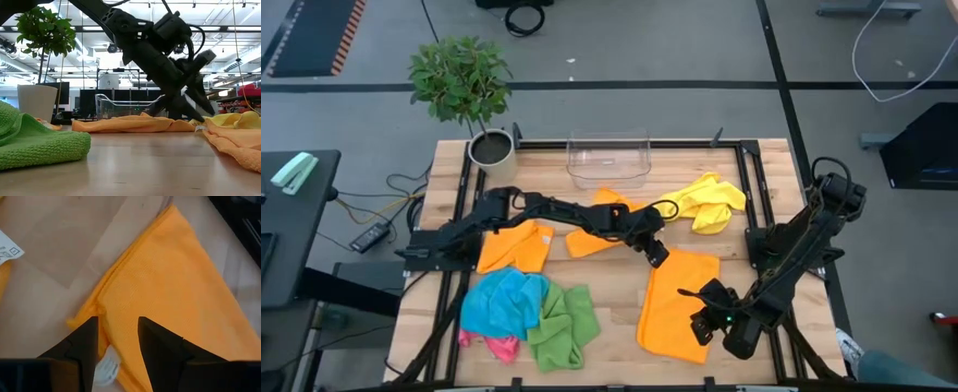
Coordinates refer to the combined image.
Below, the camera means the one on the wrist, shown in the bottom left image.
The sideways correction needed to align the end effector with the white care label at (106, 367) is 0.01 m left.
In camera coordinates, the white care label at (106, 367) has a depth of 0.12 m.
